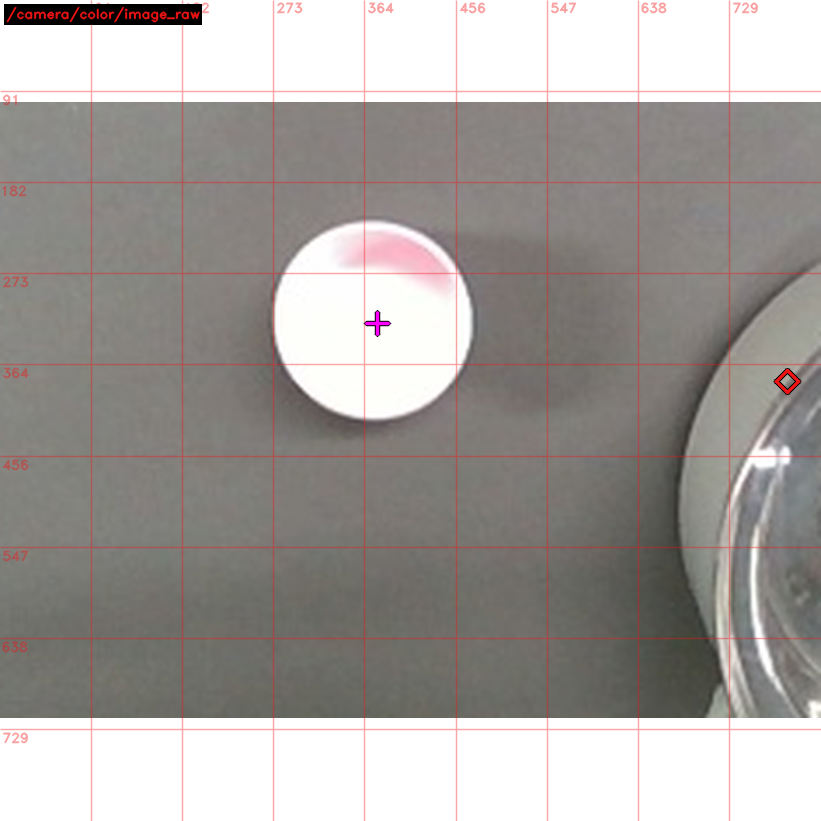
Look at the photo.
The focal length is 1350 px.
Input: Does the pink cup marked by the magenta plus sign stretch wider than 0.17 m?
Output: nope
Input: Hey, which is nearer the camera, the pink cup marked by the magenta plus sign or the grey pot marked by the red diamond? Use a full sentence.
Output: Of the grey pot marked by the red diamond and the pink cup marked by the magenta plus sign, the one nearer the lens is the grey pot.
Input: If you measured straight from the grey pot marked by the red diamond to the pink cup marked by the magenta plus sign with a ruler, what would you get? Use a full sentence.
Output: As the crow flies, the grey pot marked by the red diamond to the pink cup marked by the magenta plus sign is 0.19 m.
